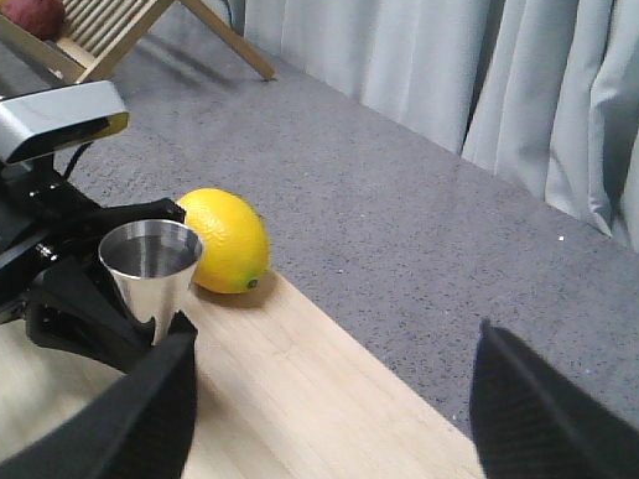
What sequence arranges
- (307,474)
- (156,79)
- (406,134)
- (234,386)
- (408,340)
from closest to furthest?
(307,474) < (234,386) < (408,340) < (406,134) < (156,79)

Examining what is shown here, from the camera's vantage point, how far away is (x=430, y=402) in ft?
1.313

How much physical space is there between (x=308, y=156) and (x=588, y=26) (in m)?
0.313

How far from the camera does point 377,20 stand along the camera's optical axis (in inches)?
31.44

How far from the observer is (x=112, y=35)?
0.743m

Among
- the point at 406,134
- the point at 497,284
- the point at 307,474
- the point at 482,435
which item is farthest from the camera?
the point at 406,134

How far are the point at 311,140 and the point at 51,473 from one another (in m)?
0.669

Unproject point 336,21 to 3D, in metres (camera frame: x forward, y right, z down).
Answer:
(0.834, 0.023, -0.304)

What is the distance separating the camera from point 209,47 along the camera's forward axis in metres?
0.981

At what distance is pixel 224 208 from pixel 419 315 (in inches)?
6.78

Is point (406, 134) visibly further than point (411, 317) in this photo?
Yes

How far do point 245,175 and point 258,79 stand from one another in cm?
28.9

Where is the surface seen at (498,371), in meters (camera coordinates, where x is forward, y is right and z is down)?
(0.101, 0.030, 0.022)

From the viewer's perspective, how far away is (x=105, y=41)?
0.745m

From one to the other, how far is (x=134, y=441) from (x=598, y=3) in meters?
0.561

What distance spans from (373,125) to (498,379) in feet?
2.294

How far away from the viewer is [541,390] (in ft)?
0.292

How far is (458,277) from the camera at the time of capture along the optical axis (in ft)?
1.706

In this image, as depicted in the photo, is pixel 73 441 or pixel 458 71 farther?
pixel 458 71

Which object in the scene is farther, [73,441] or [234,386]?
[234,386]

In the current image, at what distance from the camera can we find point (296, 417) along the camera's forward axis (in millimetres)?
359

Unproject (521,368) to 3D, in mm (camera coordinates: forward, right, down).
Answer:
(95, 32, 20)

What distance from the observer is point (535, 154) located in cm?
64.6
